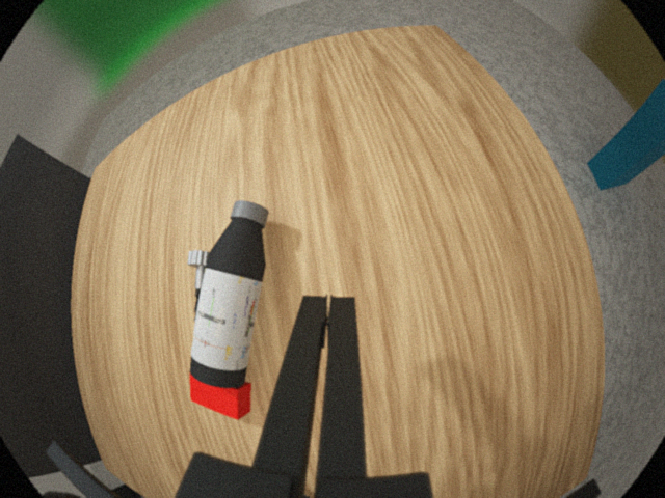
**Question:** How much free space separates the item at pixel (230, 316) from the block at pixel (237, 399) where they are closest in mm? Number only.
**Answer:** 5

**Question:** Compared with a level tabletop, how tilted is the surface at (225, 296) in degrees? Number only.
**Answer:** 29

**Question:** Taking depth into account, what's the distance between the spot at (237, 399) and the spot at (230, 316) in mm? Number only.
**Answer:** 70

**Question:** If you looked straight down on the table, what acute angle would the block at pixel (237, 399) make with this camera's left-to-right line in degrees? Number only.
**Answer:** 4

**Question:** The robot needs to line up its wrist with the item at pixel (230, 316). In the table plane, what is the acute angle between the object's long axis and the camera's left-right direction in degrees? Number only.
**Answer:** 79

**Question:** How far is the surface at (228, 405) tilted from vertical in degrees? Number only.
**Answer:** 90

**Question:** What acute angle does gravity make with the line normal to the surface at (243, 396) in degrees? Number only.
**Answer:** 90

